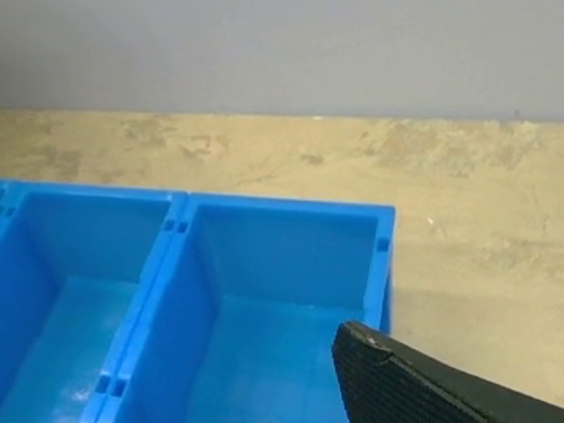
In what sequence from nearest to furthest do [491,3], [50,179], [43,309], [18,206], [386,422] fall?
[386,422]
[18,206]
[43,309]
[491,3]
[50,179]

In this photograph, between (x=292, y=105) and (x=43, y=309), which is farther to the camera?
(x=292, y=105)

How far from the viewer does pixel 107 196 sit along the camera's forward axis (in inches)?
21.04

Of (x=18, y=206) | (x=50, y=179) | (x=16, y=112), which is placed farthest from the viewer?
(x=16, y=112)

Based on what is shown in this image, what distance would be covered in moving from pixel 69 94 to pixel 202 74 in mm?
184

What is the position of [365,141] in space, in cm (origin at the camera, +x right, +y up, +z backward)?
(8.2, 7.2, -72.2)

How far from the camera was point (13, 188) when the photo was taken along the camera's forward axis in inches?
21.73

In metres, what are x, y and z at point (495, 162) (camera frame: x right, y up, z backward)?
(0.194, 0.048, -0.684)

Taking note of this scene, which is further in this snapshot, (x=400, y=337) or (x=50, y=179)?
(x=50, y=179)

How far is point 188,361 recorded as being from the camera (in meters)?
0.52

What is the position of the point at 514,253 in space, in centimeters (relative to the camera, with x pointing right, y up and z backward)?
(18.4, -3.2, -60.5)

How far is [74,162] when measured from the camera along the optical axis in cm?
75.0

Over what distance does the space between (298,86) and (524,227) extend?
0.26m

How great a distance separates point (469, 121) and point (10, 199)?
1.506 feet

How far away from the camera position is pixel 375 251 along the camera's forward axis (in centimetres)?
47.2

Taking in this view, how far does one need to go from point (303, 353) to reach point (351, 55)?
0.31m

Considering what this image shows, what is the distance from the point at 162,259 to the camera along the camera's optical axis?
1.583ft

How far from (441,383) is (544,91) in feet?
2.12

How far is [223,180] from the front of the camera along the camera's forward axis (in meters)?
0.70

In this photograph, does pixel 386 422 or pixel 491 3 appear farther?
pixel 491 3

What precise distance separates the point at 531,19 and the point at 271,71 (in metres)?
0.25

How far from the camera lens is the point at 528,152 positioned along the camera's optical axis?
0.69 m

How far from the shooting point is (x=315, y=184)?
686mm
